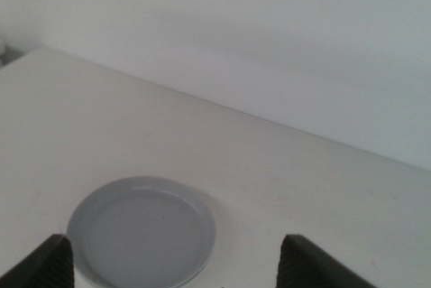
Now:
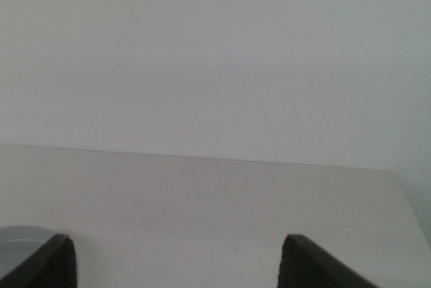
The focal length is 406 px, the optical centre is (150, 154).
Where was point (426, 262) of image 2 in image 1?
out of view
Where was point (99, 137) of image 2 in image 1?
[255, 98]
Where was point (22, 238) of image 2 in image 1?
[168, 189]
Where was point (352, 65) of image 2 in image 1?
out of view
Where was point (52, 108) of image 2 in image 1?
[214, 60]
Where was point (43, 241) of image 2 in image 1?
[188, 201]
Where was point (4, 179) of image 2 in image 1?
[156, 121]
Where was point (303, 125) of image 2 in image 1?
out of view
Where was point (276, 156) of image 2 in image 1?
out of view
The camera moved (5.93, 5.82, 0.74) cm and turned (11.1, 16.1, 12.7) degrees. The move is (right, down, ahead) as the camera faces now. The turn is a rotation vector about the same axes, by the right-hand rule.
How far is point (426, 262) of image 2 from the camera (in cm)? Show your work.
In image 1: out of view, so can't triangulate
Estimated depth ≈ 47.7 cm
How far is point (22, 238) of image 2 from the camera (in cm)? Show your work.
In image 1: (168, 189)
Lens distortion: small
Without the rotation = (168, 189) rotated by (-11.1, -16.1, -12.7) degrees = (68, 280)
Disparity in x = 68 - 22 = 46 px
Pixels from centre = 68 - 150 = -82 px
Depth = (focal length * move right - pixels from centre * move ahead) / disparity = (406 * 5.93 - (-82) * 0.74) / 46 = (2407.58 - (-60.68)) / 46 = 2468.26 / 46 = 53.7 cm
